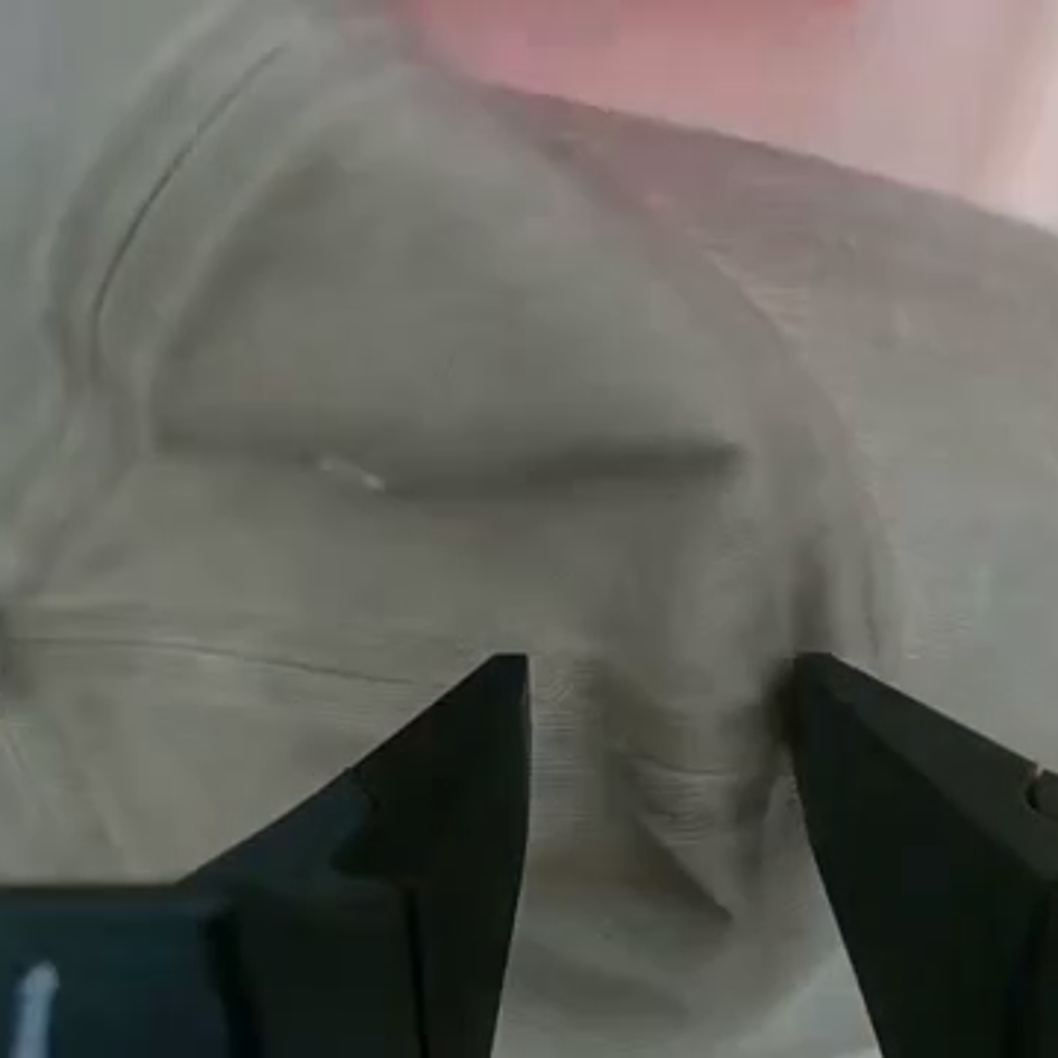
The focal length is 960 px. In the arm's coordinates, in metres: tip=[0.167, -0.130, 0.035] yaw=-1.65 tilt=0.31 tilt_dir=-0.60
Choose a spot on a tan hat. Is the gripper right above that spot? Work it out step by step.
Tan hat: at (418, 377)
Spot straight below the gripper: (636, 670)
Gap right in the image ≈ -0.028 m
Gap up in the image ≈ 0.039 m
Image right, in the arm's axes = (cos(yaw), sin(yaw)) = (cos(-1.65), sin(-1.65)) = (-0.079, -0.997)
Image up, in the arm's axes = (-sin(yaw), cos(yaw)) = (0.997, -0.079)
Move = gap right * image right + gap up * image up = -0.028 * (-0.079, -0.997) + 0.039 * (0.997, -0.079) = (0.041, 0.025) m
New position = tip + move = (0.167, -0.130) + (0.041, 0.025) = (0.208, -0.105) m
Length of the move = sqrt(0.041^2 + 0.025^2) = 0.048 m
Lined up (within 0.02 m)? 0.048 >= 0.02, so no
